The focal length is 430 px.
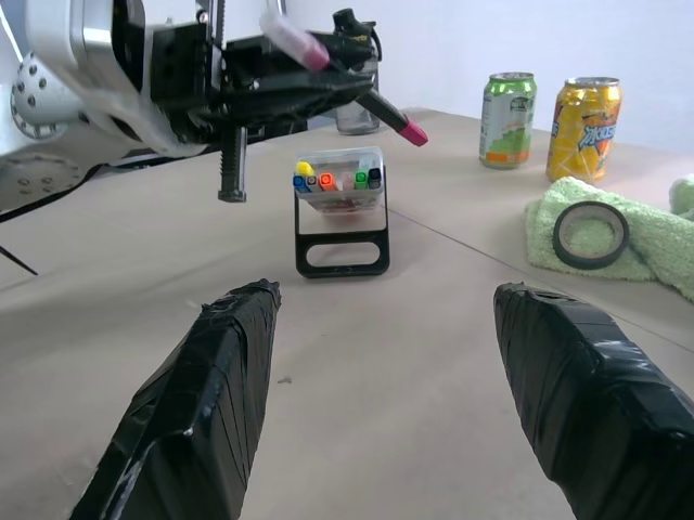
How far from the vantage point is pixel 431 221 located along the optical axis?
41.6 centimetres

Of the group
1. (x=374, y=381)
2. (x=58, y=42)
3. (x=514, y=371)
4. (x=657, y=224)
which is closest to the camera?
(x=514, y=371)

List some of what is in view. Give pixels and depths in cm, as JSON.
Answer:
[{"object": "pen", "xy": [322, 64], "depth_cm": 20.1}, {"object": "holder", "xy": [339, 212], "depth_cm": 38.6}]

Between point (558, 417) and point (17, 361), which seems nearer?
point (558, 417)

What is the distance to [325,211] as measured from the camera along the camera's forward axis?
0.38 m

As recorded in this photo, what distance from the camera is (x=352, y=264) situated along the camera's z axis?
337mm

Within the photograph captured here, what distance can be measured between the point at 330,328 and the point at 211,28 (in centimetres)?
18.9

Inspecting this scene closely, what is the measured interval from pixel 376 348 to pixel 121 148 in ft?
0.64

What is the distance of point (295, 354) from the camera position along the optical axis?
27.0cm

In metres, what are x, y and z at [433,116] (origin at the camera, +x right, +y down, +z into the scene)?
(0.166, -0.266, 0.785)

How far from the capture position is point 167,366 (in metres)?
0.07

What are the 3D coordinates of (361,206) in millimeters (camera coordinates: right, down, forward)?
(16, -47, 370)

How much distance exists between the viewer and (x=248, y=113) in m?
0.22

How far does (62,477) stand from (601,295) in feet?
1.14

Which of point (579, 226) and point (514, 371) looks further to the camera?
point (579, 226)

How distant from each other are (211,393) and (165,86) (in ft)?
0.63

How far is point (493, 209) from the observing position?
1.410 ft

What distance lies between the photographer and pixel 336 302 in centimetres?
31.6
